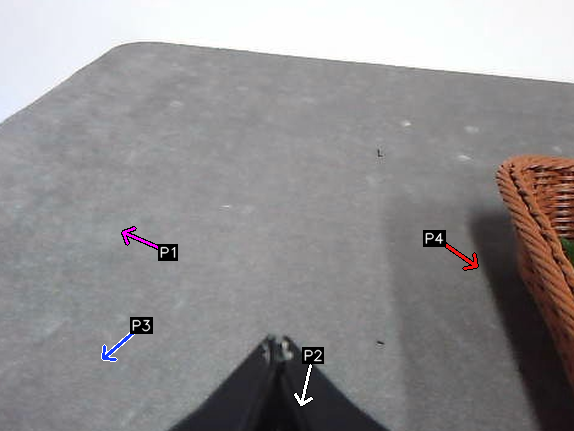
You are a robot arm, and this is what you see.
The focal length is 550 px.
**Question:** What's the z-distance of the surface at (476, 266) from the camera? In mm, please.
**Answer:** 362 mm

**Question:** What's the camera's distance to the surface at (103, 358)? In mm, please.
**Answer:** 271 mm

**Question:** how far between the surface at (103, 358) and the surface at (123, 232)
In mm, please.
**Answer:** 113 mm

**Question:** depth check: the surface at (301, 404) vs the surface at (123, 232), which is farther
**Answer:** the surface at (123, 232)

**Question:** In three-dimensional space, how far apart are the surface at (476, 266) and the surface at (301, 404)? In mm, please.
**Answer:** 294 mm

